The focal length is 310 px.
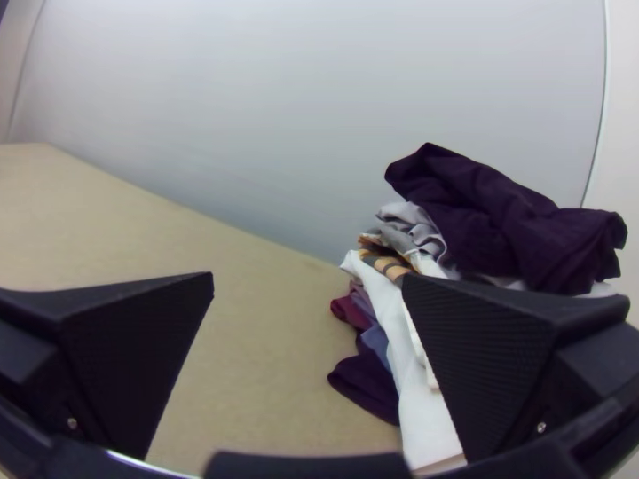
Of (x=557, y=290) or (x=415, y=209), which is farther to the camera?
(x=415, y=209)

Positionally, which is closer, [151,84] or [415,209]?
[415,209]

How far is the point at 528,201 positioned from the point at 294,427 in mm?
300

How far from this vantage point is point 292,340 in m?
0.324

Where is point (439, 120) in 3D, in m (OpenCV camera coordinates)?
(0.242, -0.231, 0.539)

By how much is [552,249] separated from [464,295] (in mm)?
164

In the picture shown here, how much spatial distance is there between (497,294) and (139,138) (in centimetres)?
76.6

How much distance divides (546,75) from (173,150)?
0.884 metres

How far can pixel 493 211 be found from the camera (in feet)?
0.748

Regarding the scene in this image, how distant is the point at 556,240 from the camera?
17.3cm

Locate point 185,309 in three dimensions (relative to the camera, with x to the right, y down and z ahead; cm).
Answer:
(-4.0, 2.2, 8.5)

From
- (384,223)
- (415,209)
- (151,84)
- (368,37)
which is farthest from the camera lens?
(151,84)

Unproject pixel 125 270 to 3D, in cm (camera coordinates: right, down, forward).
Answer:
(-23.5, 4.4, 31.8)

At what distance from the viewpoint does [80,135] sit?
2.047 feet

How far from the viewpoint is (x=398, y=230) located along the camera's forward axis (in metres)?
0.321

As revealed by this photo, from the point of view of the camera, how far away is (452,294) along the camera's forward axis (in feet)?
0.252

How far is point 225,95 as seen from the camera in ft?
1.866

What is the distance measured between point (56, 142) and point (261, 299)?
0.852 metres

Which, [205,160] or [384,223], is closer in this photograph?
[384,223]

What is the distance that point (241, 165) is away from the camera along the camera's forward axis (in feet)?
1.983

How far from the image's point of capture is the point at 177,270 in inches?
14.48

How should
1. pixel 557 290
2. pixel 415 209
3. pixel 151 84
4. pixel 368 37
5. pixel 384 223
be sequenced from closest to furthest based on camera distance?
pixel 557 290 → pixel 415 209 → pixel 384 223 → pixel 368 37 → pixel 151 84

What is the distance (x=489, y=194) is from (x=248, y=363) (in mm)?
271
